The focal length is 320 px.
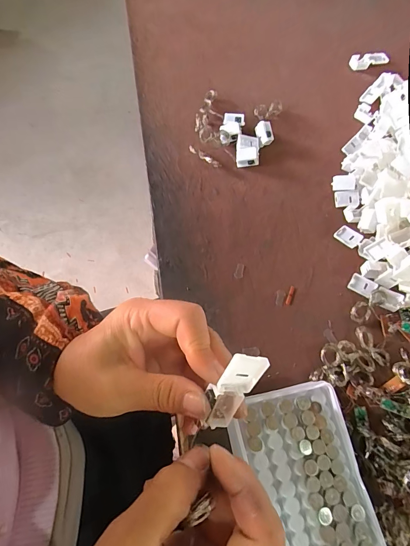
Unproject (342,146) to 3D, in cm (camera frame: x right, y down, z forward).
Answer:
(18.2, -16.8, 42.3)

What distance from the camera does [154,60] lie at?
0.48 meters

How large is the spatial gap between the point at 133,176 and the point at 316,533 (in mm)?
1197

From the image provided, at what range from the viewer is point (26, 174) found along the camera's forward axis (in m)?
1.30

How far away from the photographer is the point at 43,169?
4.369 feet

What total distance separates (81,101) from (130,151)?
374 mm

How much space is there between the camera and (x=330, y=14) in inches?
20.67

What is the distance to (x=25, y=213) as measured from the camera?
115.6 centimetres

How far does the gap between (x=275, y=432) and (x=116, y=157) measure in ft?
4.18

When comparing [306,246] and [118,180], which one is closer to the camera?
[306,246]

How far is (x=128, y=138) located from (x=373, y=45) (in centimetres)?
104.0

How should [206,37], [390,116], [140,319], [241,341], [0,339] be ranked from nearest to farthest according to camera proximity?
[140,319] < [0,339] < [241,341] < [390,116] < [206,37]

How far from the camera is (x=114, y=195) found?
1.20 meters

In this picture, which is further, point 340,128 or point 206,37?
point 206,37

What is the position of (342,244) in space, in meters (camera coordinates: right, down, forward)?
(0.161, -0.033, 0.375)

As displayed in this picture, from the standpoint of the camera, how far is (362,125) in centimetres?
43.3

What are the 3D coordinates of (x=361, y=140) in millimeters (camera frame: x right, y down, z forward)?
(210, -178, 427)

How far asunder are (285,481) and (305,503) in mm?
22

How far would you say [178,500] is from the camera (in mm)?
149

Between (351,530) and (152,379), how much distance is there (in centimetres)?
20.9

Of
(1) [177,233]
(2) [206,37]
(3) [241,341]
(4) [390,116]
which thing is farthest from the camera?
(2) [206,37]

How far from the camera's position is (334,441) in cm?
26.5

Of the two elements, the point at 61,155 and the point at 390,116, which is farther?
the point at 61,155
